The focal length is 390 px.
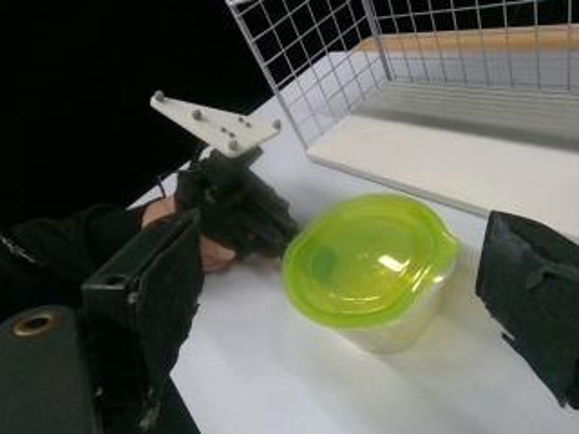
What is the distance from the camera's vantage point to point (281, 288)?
33.9 centimetres

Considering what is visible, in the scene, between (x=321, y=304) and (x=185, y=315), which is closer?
(x=185, y=315)

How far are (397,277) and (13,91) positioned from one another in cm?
111.2

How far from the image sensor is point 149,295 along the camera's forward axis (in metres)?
0.069

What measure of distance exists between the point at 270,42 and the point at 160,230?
4.300 feet

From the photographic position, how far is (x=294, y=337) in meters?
0.297

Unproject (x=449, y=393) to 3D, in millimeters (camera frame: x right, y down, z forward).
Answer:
(91, 101, 220)

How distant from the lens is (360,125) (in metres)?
0.449

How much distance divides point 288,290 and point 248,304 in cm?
10.6

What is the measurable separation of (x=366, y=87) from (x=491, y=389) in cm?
43.1

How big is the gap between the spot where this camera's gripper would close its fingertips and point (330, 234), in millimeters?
159

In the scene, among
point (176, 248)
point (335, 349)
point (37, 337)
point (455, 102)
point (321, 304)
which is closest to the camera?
point (37, 337)

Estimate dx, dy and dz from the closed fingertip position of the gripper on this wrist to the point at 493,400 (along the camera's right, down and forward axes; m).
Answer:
(0.098, 0.093, 0.096)

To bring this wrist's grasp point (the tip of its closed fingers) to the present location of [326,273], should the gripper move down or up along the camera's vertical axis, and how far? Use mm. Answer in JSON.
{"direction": "down", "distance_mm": 30}

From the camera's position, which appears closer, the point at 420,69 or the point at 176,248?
the point at 176,248

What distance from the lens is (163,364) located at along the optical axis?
75 mm

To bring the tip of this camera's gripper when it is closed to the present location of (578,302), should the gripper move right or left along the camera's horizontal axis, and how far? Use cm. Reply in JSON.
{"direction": "right", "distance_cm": 3.9}

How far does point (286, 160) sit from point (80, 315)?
0.437 meters

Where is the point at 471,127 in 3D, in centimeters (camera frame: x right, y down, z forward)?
(16.9, -8.3, 35.9)

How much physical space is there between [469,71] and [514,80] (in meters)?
0.064

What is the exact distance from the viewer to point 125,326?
65mm

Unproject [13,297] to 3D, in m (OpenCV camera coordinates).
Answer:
(-0.260, 0.076, 0.376)

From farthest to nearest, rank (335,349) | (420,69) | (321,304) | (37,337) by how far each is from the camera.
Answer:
(420,69), (335,349), (321,304), (37,337)

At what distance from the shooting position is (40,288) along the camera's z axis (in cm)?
37.9

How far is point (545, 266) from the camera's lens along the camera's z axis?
0.075 meters

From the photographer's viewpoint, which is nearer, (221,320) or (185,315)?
(185,315)

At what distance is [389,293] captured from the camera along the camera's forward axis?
0.212 meters
